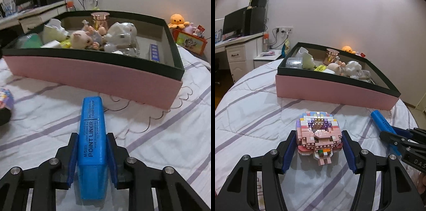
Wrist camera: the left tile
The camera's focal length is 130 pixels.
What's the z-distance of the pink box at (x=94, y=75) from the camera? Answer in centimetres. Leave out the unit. 14.6
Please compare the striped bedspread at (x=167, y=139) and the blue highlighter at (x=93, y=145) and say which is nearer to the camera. blue highlighter
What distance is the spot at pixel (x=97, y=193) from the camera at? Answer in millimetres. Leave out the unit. 82
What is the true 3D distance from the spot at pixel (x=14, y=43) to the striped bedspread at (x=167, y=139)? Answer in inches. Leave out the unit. 11.3
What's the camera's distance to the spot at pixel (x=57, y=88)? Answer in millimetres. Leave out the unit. 170
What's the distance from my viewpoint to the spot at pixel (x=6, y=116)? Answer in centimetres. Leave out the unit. 11.3
